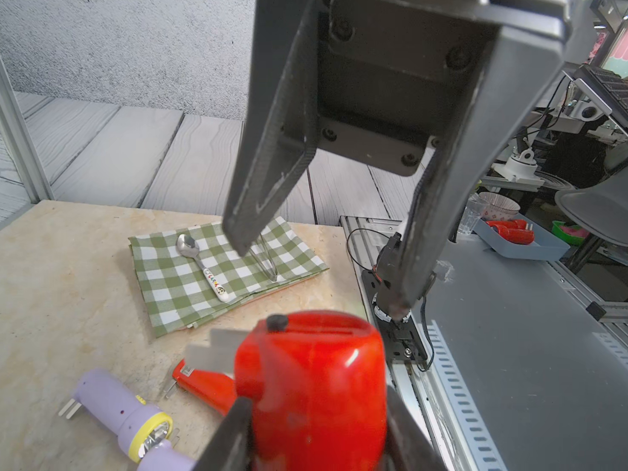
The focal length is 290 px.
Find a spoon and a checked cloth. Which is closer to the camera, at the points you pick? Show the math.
Spoon: pixel (187, 248), depth ≈ 53.1 cm
Checked cloth: pixel (181, 301), depth ≈ 45.3 cm
Comparison: 45.3 < 53.1
Closer to the camera: checked cloth
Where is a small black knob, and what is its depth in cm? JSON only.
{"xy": [278, 320], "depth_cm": 8.1}
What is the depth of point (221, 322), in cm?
45.0
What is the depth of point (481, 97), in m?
0.077
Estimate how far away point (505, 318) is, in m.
0.554
